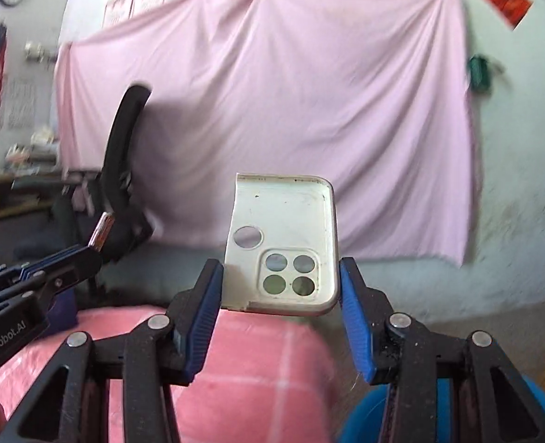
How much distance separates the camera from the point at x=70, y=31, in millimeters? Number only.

1073

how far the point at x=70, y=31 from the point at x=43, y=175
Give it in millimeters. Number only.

946

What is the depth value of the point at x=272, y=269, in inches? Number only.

4.9

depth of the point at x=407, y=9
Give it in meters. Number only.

0.786

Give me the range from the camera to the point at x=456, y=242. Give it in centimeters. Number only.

91.2

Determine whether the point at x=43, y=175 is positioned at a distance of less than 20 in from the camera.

No

